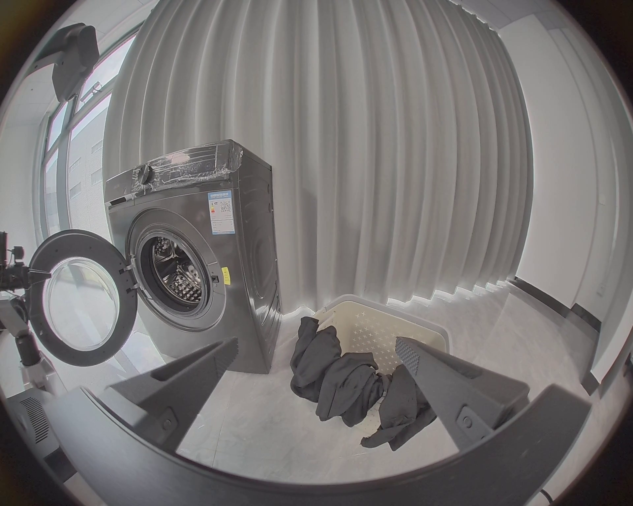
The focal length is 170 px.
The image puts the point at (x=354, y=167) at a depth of 78.7 cm.
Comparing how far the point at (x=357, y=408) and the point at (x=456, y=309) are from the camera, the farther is the point at (x=456, y=309).
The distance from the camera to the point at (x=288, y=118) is 68.4 cm.
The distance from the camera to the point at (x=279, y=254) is 85.8 cm.
